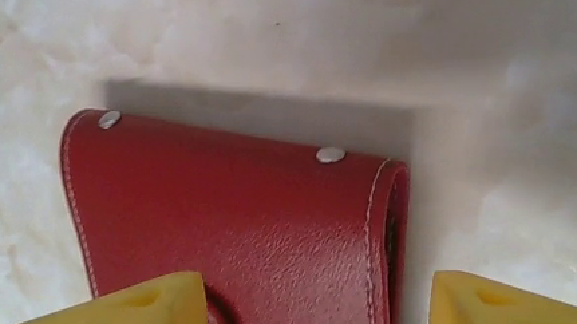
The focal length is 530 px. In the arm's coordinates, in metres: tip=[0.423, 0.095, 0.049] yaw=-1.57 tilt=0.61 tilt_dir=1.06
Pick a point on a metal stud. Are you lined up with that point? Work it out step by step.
Metal stud: at (110, 118)
Where the gripper would land if lowered vertically: (367, 252)
Gap right in the image ≈ -0.085 m
Gap up in the image ≈ 0.020 m
Image right, in the arm's axes = (cos(yaw), sin(yaw)) = (cos(-1.57), sin(-1.57)) = (0.001, -1.000)
Image up, in the arm's axes = (-sin(yaw), cos(yaw)) = (1.000, 0.001)
Move = gap right * image right + gap up * image up = -0.085 * (0.001, -1.000) + 0.020 * (1.000, 0.001) = (0.020, 0.085) m
Goal = tip + move = (0.423, 0.095) + (0.020, 0.085) = (0.443, 0.180) m
Length of the move = sqrt(0.020^2 + 0.085^2) = 0.087 m
Lined up (within 0.02 m)? 0.087 >= 0.02, so no
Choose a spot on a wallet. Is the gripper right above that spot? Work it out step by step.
Wallet: at (292, 229)
Where the gripper would land if lowered vertically: (367, 252)
Gap right in the image ≈ -0.018 m
Gap up in the image ≈ 0.002 m
Image right, in the arm's axes = (cos(yaw), sin(yaw)) = (cos(-1.57), sin(-1.57)) = (0.001, -1.000)
Image up, in the arm's axes = (-sin(yaw), cos(yaw)) = (1.000, 0.001)
Move = gap right * image right + gap up * image up = -0.018 * (0.001, -1.000) + 0.002 * (1.000, 0.001) = (0.002, 0.018) m
Goal = tip + move = (0.423, 0.095) + (0.002, 0.018) = (0.425, 0.113) m
Length of the move = sqrt(0.002^2 + 0.018^2) = 0.018 m
Lined up (within 0.02 m)? 0.018 < 0.02, so yes
